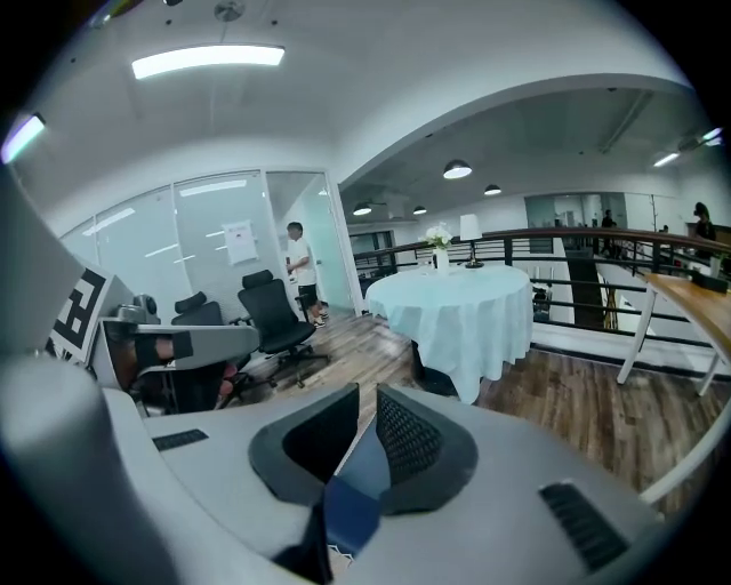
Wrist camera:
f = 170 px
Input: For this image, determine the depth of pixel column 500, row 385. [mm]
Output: 924
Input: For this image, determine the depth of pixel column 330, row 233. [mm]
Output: 2544
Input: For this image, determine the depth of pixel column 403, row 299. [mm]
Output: 774
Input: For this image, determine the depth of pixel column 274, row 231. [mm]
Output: 1869
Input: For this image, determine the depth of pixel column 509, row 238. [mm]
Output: 1117
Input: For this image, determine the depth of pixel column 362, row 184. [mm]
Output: 4650
